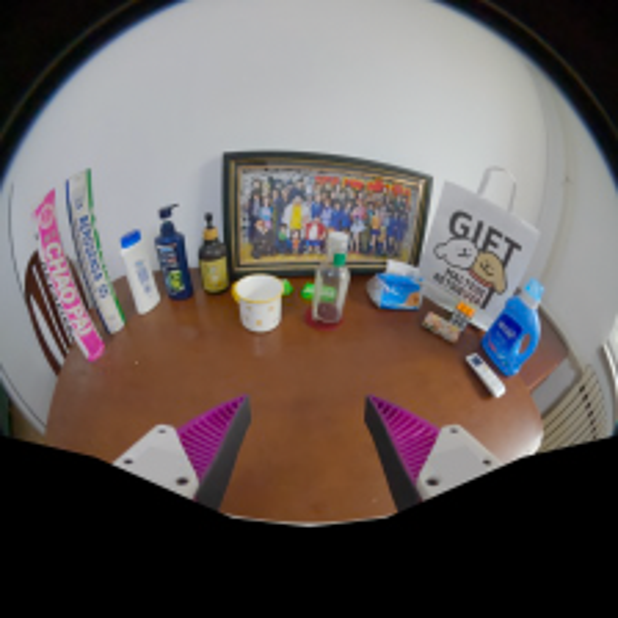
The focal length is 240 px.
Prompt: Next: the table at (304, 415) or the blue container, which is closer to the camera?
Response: Should be the table.

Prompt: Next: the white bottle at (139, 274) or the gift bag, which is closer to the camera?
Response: Should be the white bottle.

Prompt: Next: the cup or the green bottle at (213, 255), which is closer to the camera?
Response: Should be the cup.

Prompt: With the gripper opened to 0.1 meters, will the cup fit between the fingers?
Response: yes

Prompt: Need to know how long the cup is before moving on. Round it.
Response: Around 0.12 meters long.

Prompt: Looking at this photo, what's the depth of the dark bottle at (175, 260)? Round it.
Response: It's roughly 0.48 meters from the lens.

